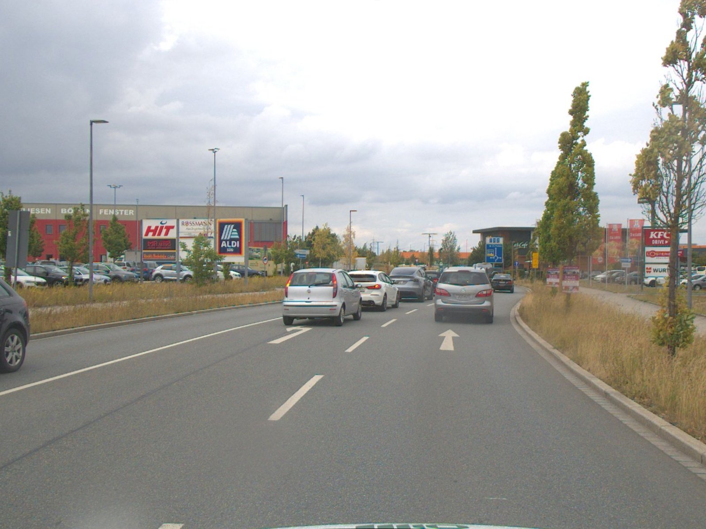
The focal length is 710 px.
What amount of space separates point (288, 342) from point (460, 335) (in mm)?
4461

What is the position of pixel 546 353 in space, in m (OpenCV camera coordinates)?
(3.67, 1.61, 13.45)

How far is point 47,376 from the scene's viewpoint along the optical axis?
33.3 feet

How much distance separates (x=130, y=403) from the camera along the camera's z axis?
314 inches

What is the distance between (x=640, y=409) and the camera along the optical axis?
7.48m

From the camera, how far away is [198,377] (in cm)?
991

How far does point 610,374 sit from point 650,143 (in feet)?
11.6

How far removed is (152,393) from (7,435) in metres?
2.20

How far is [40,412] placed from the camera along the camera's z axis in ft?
24.7

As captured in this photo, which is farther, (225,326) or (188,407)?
(225,326)

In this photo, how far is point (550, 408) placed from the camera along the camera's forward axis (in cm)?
792

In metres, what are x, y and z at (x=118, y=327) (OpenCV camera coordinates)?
(-6.43, 1.65, 19.82)

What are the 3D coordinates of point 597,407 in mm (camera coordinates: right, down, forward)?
(2781, 1556, 8047)

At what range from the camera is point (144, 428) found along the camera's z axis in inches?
266

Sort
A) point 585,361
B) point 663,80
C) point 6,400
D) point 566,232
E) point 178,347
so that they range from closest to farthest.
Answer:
point 6,400 < point 663,80 < point 585,361 < point 178,347 < point 566,232

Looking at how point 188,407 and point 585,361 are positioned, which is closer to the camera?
point 188,407

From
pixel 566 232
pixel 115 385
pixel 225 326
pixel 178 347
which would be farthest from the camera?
pixel 566 232

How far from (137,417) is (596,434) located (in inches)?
179

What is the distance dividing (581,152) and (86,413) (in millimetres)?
18820

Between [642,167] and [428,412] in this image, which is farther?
[642,167]

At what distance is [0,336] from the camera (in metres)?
10.2

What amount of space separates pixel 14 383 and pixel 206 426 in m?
4.14

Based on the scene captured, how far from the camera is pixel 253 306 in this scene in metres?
30.5
